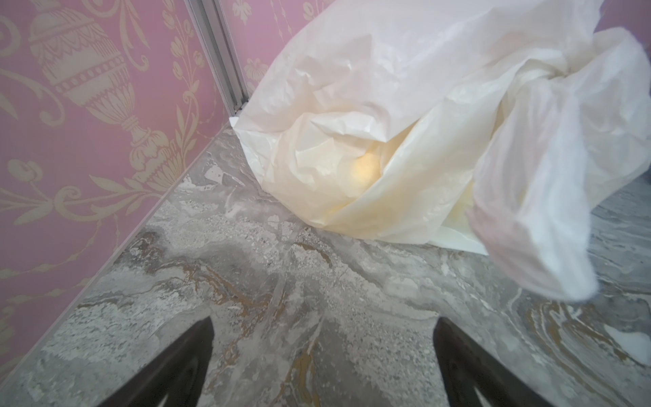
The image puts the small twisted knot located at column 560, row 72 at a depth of 10.9 cm.
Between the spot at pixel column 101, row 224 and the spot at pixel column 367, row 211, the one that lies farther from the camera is the spot at pixel column 101, row 224.
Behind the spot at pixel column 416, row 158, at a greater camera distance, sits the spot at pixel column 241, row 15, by 24.6 cm.
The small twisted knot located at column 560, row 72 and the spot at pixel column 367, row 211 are 11.5 cm apart.
